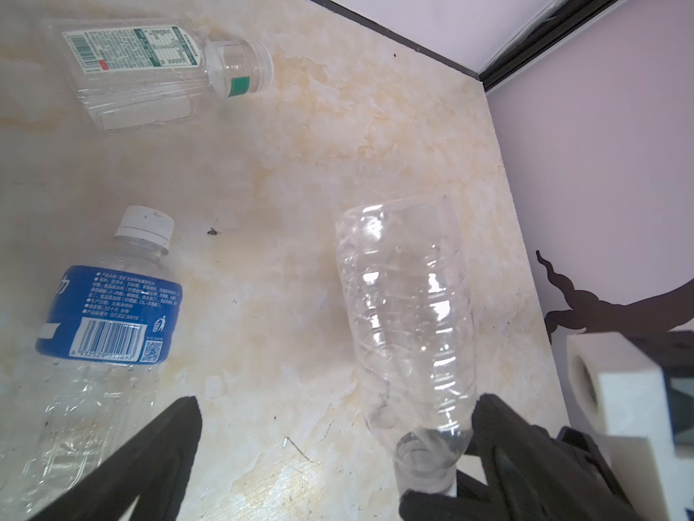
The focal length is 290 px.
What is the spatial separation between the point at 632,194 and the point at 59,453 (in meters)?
0.77

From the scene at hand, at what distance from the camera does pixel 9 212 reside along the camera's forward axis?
17.7 centimetres

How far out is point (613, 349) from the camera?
12.3 centimetres

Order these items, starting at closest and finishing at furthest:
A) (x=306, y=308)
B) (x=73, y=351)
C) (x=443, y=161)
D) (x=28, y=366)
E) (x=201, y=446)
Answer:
(x=73, y=351) < (x=28, y=366) < (x=201, y=446) < (x=306, y=308) < (x=443, y=161)

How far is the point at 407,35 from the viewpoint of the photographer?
1.689ft

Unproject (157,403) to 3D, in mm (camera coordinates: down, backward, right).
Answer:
(96, -207, -137)

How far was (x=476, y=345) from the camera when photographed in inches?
17.08

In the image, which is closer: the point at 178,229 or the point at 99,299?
the point at 99,299

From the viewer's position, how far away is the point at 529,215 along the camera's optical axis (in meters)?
0.63

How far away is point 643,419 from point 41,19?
0.41 meters

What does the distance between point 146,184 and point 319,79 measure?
0.24m

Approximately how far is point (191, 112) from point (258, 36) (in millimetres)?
128

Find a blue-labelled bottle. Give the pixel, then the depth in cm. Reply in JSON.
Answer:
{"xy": [112, 316], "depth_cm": 15.1}

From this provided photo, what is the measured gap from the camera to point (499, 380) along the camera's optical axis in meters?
0.45

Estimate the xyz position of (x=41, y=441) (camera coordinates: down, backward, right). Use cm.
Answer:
(10.2, -17.1, -18.4)

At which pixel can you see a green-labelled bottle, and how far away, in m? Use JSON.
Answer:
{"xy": [157, 59], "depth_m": 0.188}

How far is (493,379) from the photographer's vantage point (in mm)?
442

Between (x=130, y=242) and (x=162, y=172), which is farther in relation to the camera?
(x=162, y=172)

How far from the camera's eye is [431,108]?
485mm
